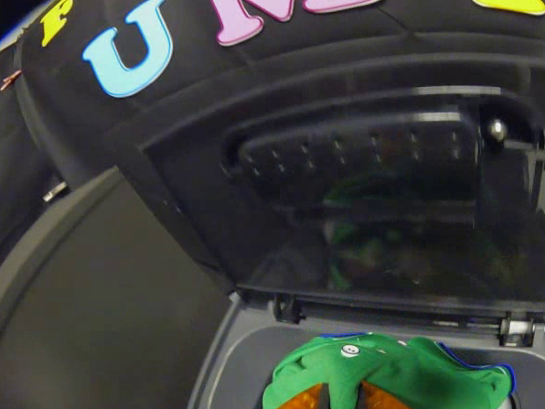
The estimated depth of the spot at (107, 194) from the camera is 28.4cm.
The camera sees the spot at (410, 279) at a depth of 19.9cm.
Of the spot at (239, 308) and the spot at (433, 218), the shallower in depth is the spot at (433, 218).
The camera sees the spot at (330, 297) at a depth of 25.7cm.
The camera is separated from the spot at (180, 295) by 33.0cm.
